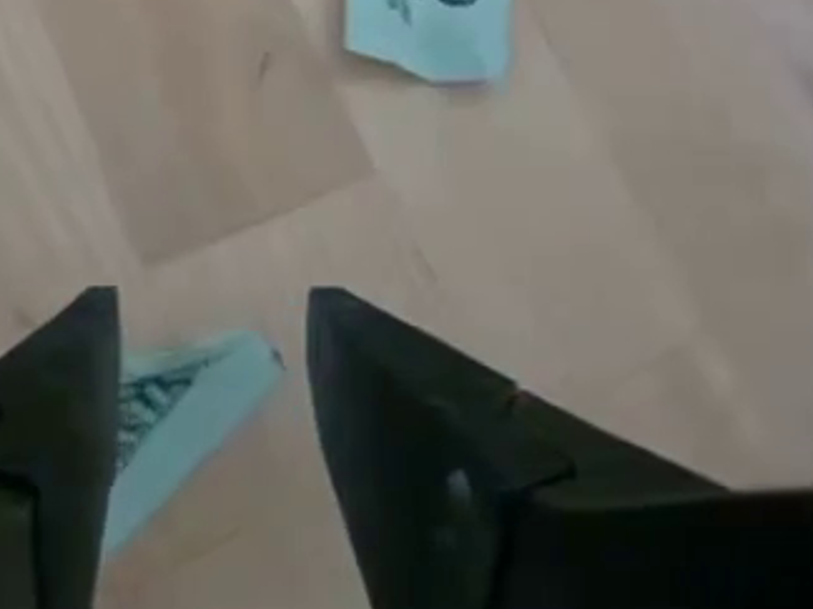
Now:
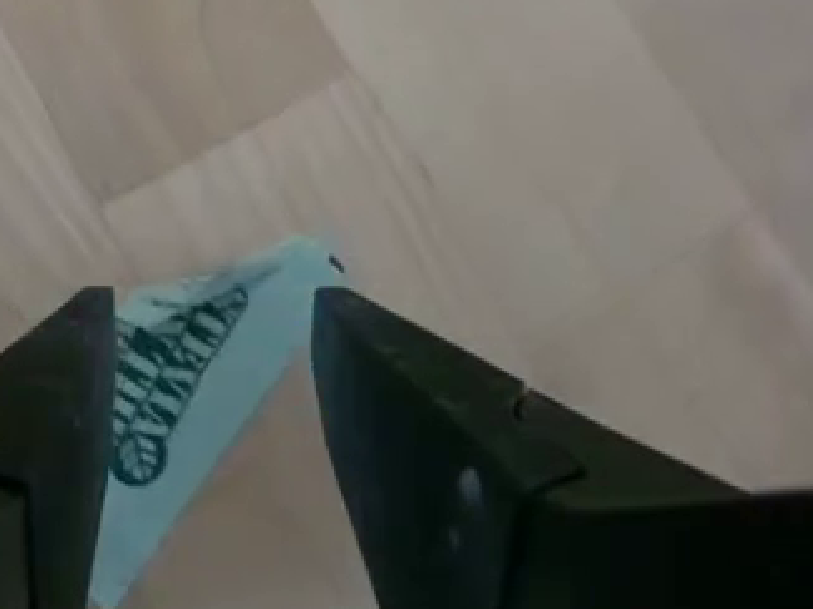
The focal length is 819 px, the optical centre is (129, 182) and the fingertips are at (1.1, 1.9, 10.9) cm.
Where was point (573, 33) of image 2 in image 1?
[566, 166]
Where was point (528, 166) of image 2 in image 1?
[517, 276]
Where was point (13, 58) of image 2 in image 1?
[83, 127]
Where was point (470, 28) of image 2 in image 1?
[480, 151]
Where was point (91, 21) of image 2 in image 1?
[154, 102]
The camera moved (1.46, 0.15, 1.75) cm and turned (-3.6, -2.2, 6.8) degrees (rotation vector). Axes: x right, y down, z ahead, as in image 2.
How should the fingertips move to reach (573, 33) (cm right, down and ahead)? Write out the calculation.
In image 1: (566, 166)
Lens distortion: small
Corrected for the turn = (566, 166) rotated by (3.6, 2.2, -6.8) degrees = (601, 59)
Parallax in x = 601 - 573 = 28 px
Pixels from centre = 601 - 129 = 472 px
Depth = (focal length * move right - pixels from centre * move ahead) / parallax = (819 * 1.46 - 472 * 1.75) / 28 = (1195.74 - 826) / 28 = 369.74 / 28 = 13.2 cm
Right of the camera = (x - centre x) * depth / focal length = (573 - 129) * 13.2 / 819 = 7.2 cm
Down from the camera = (y - centre y) * depth / focal length = (33 - 182) * 13.2 / 819 = -2.4 cm
Offset = (right, down, depth) - fingertips = (7.2, -2.4, 13.2) - (1.1, 1.9, 10.9) = (6.1, -4.3, 2.3) cm
Would closing now pinch that exact spot? no
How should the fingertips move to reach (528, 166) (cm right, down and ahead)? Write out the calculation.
In image 1: (517, 276)
Lens distortion: small
Corrected for the turn = (517, 276) rotated by (3.6, 2.2, -6.8) degrees = (560, 176)
Parallax in x = 560 - 528 = 32 px
Pixels from centre = 560 - 129 = 431 px
Depth = (focal length * move right - pixels from centre * move ahead) / parallax = (819 * 1.46 - 431 * 1.75) / 32 = (1195.74 - 754.25) / 32 = 441.49 / 32 = 13.8 cm
Right of the camera = (x - centre x) * depth / focal length = (528 - 129) * 13.8 / 819 = 6.7 cm
Down from the camera = (y - centre y) * depth / focal length = (166 - 182) * 13.8 / 819 = -0.3 cm
Offset = (right, down, depth) - fingertips = (6.7, -0.3, 13.8) - (1.1, 1.9, 10.9) = (5.6, -2.2, 2.9) cm
Would closing now pinch that exact spot? no
